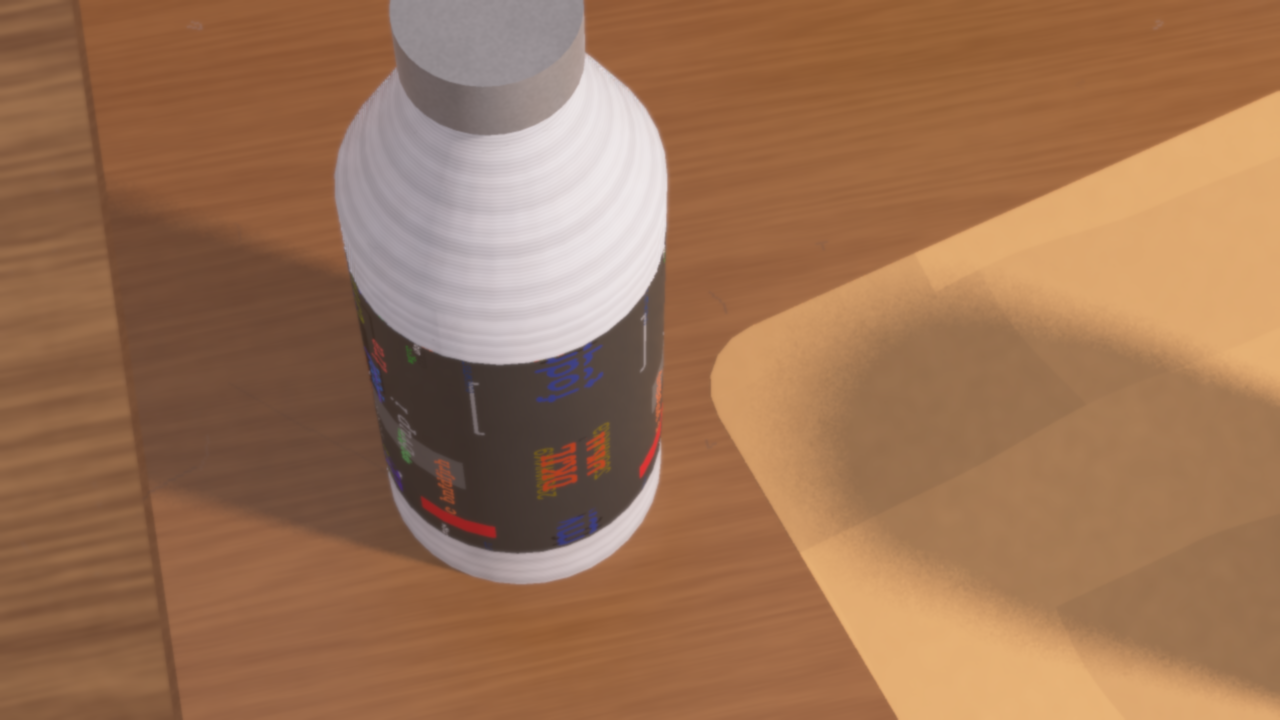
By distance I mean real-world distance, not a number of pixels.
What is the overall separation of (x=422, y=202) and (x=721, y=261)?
0.492 feet

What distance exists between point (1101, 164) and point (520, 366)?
0.606ft

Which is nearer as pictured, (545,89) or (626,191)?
(545,89)

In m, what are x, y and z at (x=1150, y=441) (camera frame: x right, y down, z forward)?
(0.107, 0.017, 0.517)

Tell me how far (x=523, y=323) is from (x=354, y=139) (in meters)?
0.043

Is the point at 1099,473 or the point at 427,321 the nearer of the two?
the point at 427,321

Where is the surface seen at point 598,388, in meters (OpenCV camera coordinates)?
(-0.007, 0.005, 0.439)

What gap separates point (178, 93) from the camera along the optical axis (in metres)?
0.560

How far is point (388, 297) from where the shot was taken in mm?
415

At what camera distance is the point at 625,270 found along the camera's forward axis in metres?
0.412

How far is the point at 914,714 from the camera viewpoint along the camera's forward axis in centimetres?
48.8

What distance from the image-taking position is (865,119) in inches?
21.93

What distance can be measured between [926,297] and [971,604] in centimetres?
7.2

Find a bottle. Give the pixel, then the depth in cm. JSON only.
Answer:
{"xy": [509, 286], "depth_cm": 40.4}

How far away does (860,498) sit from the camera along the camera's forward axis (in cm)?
51.1

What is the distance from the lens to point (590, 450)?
45.8 centimetres

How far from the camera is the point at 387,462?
49.3 cm

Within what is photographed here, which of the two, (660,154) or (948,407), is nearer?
(660,154)
